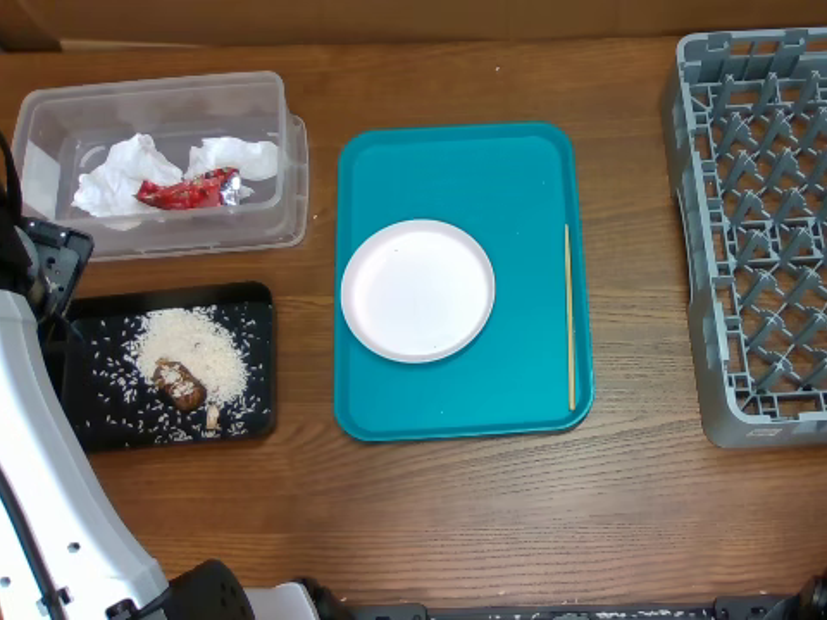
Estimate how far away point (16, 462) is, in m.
0.374
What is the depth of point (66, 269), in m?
0.567
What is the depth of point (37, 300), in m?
0.515
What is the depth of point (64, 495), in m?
0.379
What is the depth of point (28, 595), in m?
0.368
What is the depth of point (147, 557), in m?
0.413
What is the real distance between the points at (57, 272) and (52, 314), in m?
0.031
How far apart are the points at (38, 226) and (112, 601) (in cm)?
33.5
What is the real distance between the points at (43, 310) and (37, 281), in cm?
8.0
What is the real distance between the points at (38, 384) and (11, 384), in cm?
2.4
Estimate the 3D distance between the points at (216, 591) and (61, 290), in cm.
26.7
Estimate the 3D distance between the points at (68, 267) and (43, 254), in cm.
1.8
